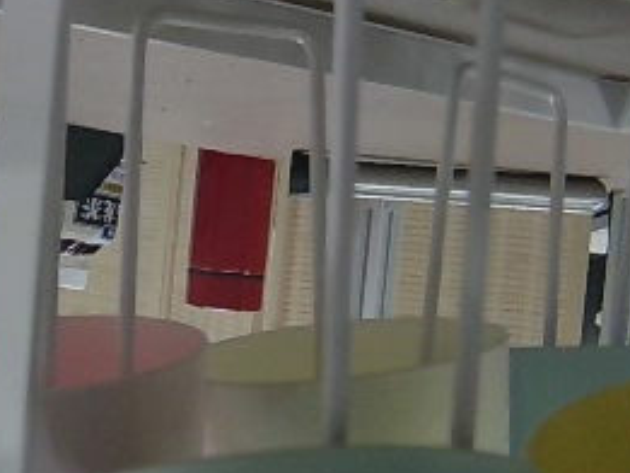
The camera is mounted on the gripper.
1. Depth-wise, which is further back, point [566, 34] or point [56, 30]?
point [566, 34]
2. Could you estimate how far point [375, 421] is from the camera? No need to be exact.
22 centimeters
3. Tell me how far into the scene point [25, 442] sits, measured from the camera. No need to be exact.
14 centimeters
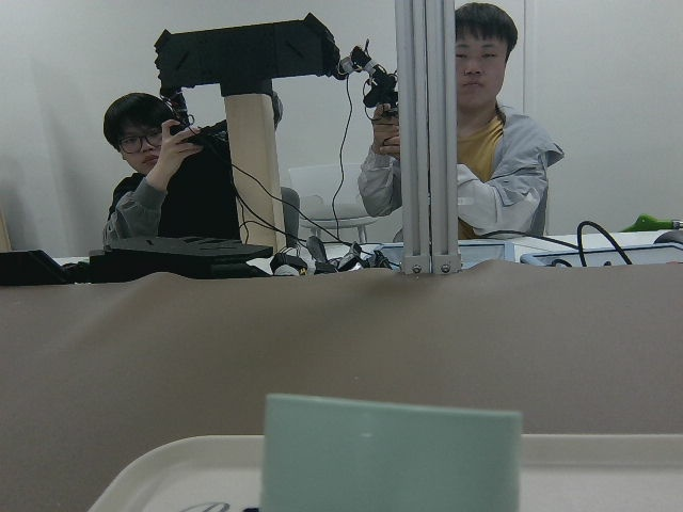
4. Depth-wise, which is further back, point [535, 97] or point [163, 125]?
point [535, 97]
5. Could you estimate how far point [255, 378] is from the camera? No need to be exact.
36 centimeters
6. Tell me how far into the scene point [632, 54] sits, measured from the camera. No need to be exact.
221 centimeters
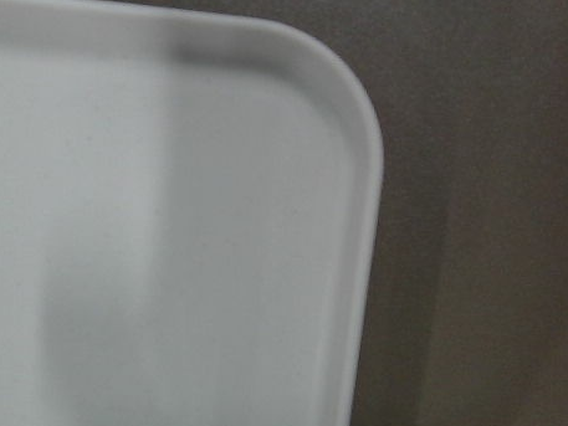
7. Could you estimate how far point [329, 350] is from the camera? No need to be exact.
15 centimeters
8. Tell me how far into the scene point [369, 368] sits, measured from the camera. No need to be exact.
15 centimeters
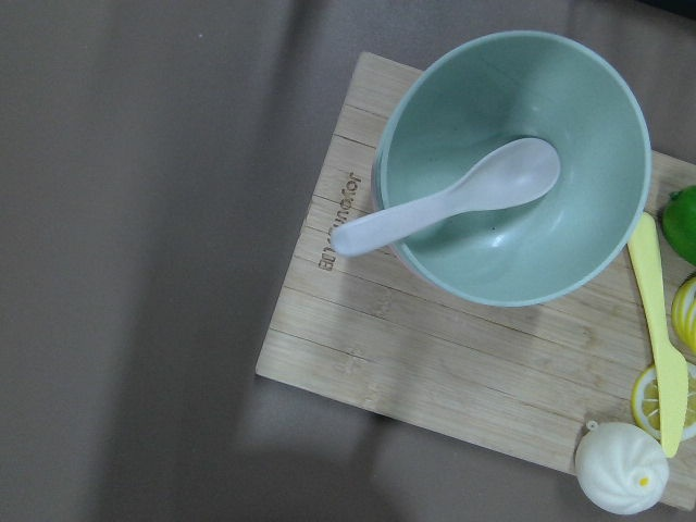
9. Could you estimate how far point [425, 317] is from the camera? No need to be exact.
35 centimeters
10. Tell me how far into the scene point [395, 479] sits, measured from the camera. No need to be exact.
36 centimeters
